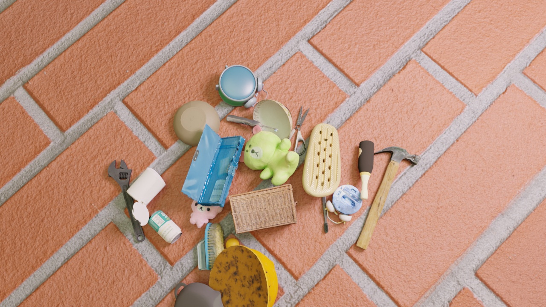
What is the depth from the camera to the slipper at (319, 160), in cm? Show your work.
Edges: (321, 123), (321, 197)
True size across the view ≈ 22.7 cm
Size in the image = 197 - 123 = 74 px
Focal length ≈ 390 px
Distance = focal length * true size / size in the image = 390 * 22.7 / 74 = 119.6 cm
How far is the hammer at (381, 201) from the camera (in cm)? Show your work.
Edges: (414, 154), (358, 247)
True size across the view ≈ 32.8 cm
Size in the image = sqrt((414 - 358)^2 + (247 - 154)^2) = 109 px
Distance = focal length * true size / size in the image = 390 * 32.8 / 109 = 117.4 cm
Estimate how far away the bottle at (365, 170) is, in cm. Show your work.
Edges: (366, 140), (363, 199)
True size across the view ≈ 17.9 cm
Size in the image = sqrt((366 - 363)^2 + (199 - 140)^2) = 59 px
Distance = focal length * true size / size in the image = 390 * 17.9 / 59 = 118.3 cm
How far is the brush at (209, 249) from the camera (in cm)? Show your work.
Edges: (209, 222), (209, 270)
True size across the view ≈ 14.2 cm
Size in the image = 270 - 222 = 48 px
Distance = focal length * true size / size in the image = 390 * 14.2 / 48 = 115.4 cm
